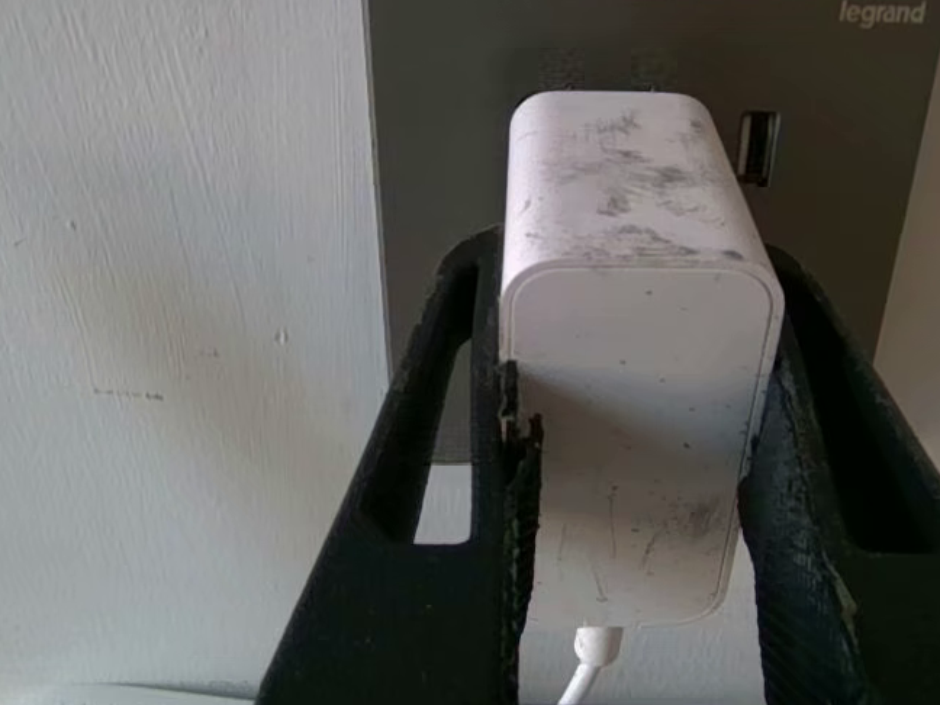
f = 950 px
physical length of the white adapter at pixel column 640, row 350 ... 7.3cm
the white adapter at pixel column 640, row 350 breadth ... 2.8cm
the white adapter at pixel column 640, row 350 camera distance ... 10.3cm
range the white adapter at pixel column 640, row 350 to the dark grey wall socket at pixel column 843, row 148 ... 7.3cm
